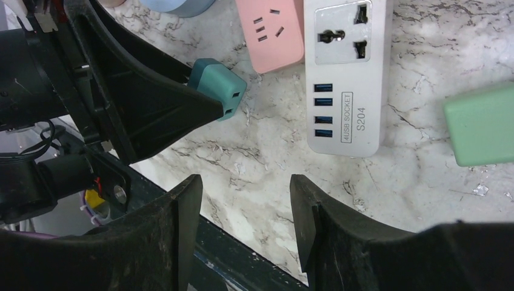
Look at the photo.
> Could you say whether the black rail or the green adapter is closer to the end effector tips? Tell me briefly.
I'd say the green adapter.
